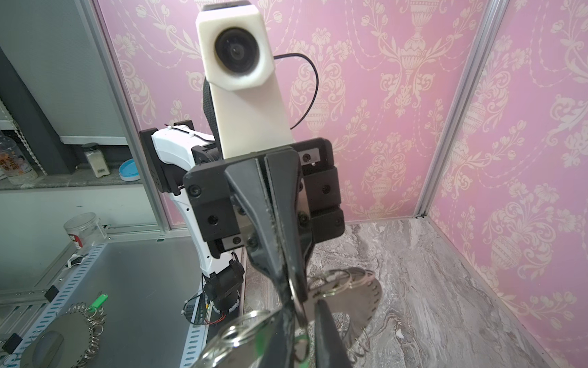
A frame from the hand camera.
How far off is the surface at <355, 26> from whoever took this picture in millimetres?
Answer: Approx. 616 millimetres
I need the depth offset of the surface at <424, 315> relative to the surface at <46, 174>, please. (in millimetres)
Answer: Approx. -239 millimetres
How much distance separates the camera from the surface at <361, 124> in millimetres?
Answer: Approx. 757 millimetres
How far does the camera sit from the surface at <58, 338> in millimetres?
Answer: Approx. 555 millimetres
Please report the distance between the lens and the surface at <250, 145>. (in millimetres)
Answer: Approx. 156 millimetres
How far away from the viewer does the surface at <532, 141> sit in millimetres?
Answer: Approx. 548 millimetres
